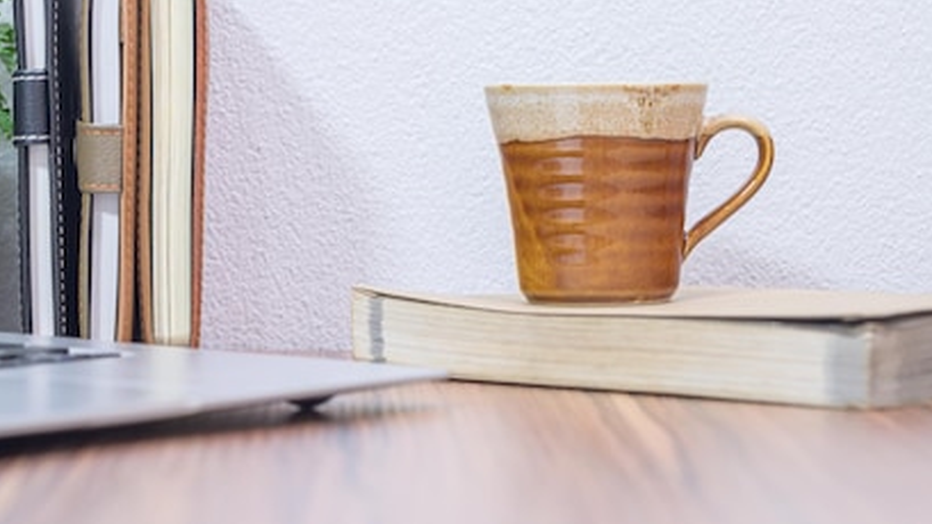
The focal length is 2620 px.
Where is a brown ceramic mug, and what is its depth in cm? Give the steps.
Position in the image: (609, 185)
Edges: (511, 217), (766, 133)
Span in pixels = √((766 − 511)² + (217 − 133)²) = 268 px
True span ≈ 11.1 cm
Distance from the camera = focal length × true span ÷ span in pixels = 2620 × 11.1 ÷ 268 = 108.5 cm
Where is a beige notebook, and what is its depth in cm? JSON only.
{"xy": [112, 142], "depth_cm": 117.7}
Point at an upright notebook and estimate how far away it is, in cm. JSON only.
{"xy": [48, 89], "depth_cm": 117.6}
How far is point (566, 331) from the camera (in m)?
1.035
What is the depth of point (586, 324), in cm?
103.1
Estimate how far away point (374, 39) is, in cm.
128.2
